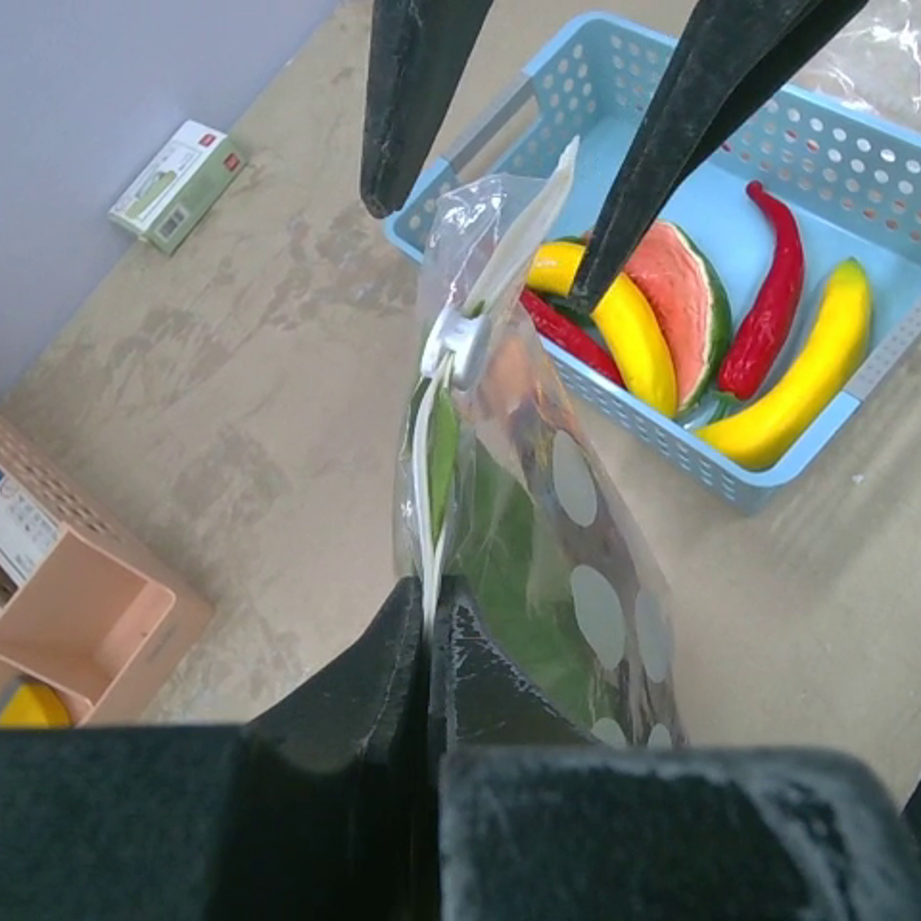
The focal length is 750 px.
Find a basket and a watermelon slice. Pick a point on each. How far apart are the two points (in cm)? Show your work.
Basket: at (877, 192), depth ≈ 43.1 cm
Watermelon slice: at (672, 273), depth ≈ 45.6 cm
Offset across the image ≈ 12.1 cm
Depth offset = 45.6 − 43.1 = 2.5 cm
Distance = √(offset across the image² + depth offset²) = √(12.1² + 2.5²) = 12.4 cm
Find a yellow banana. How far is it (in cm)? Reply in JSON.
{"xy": [762, 430], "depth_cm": 40.7}
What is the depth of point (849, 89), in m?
0.506
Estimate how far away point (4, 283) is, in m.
0.604
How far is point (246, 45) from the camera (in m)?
0.660
